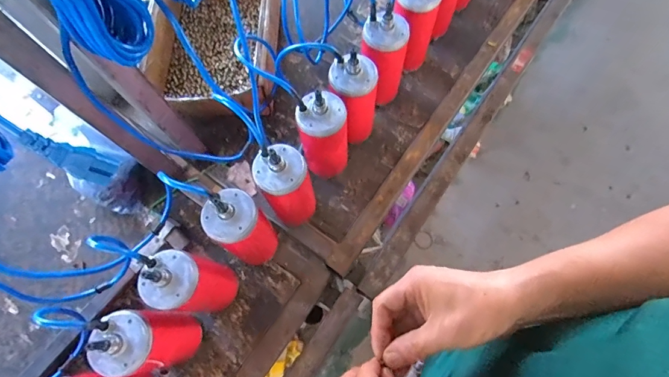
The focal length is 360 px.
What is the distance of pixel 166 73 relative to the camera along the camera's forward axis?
74.0 centimetres

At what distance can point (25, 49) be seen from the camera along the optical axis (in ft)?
1.204

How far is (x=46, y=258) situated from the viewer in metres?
0.639

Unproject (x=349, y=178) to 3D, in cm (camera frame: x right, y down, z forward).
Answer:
(2.9, -1.8, 68.4)

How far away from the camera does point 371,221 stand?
648 mm

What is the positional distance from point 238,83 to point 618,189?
1.550m

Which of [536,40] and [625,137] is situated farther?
[625,137]

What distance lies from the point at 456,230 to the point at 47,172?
1297mm

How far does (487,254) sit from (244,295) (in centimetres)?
109.6

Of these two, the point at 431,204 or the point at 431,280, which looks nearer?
the point at 431,280

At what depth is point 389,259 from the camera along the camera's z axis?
613 millimetres

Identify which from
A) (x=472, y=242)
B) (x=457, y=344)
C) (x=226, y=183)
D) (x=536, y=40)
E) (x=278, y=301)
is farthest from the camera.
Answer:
(x=472, y=242)

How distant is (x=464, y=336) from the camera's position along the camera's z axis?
12.14 inches

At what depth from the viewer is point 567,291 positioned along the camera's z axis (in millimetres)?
317

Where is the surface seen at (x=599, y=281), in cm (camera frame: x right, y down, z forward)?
(23.6, 8.3, 32.0)

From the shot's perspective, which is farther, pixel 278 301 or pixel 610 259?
pixel 278 301

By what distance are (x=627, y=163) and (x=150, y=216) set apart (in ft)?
5.814

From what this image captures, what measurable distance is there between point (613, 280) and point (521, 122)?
140.1 centimetres

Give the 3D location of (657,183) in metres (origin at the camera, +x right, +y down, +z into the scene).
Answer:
(1.299, -0.022, 1.449)

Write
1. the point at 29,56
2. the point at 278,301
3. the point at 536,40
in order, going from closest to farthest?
1. the point at 29,56
2. the point at 278,301
3. the point at 536,40

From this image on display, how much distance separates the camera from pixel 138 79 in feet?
1.549

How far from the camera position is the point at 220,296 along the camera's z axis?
0.603 meters

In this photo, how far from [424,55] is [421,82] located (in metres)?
0.088
